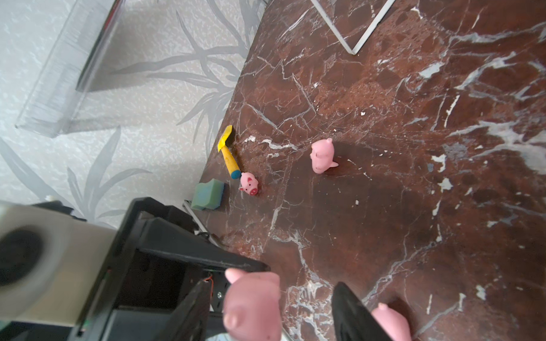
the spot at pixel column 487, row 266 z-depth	15.6 cm.
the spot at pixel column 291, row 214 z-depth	31.6 cm.
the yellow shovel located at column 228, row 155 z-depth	49.0 cm.
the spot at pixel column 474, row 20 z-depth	21.7 cm.
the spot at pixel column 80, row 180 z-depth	53.5 cm.
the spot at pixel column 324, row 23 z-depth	41.0 cm.
